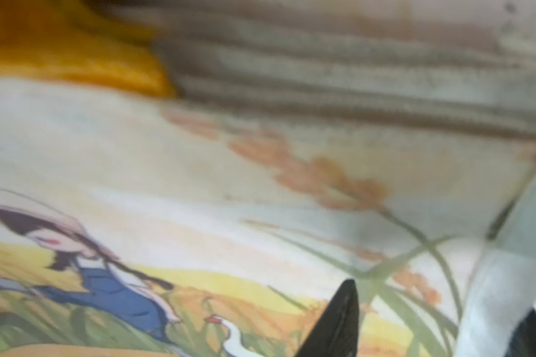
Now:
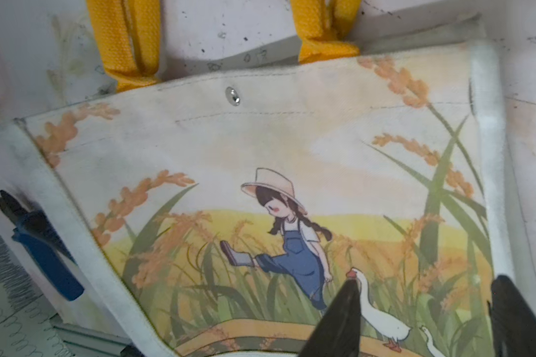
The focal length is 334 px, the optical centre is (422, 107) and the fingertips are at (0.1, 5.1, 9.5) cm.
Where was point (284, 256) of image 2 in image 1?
[88, 294]
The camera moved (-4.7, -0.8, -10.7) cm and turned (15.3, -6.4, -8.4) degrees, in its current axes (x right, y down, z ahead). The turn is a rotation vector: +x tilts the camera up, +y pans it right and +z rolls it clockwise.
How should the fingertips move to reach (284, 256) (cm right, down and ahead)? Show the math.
Match in image 1: (88, 294)
Lens distortion: small
Without the rotation = (88, 294) rotated by (-15.3, 6.4, 8.4) degrees = (75, 346)
Shift in x = 75 − 284 = -209 px
Pixels from centre = 75 − 422 = -347 px
Depth = (focal length × move right − pixels from centre × move ahead) / shift = (334 × (-4.7) − (-347) × (-10.7)) / (-209) = (-1569.8 − 3712.9) / (-209) = -5282.7 / (-209) = 25.3 cm
Right of the camera ≈ -10.4 cm
Down from the camera ≈ 10.5 cm
Offset = (right, down, depth) − fingertips = (-10.4, 10.5, 25.3) − (0.1, 5.1, 9.5) = (-10.5, 5.4, 15.8) cm
Between the fingers? no
